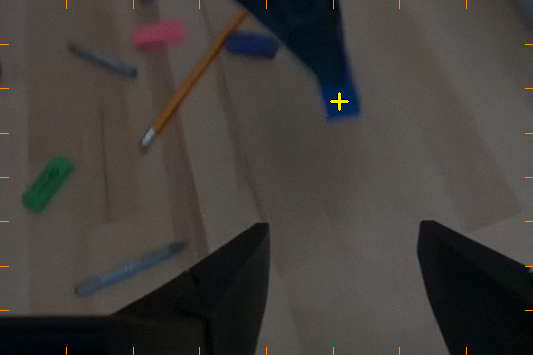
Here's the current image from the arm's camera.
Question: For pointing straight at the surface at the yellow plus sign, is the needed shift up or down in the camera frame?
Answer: up

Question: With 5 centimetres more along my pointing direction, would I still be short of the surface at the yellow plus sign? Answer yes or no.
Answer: Yes.

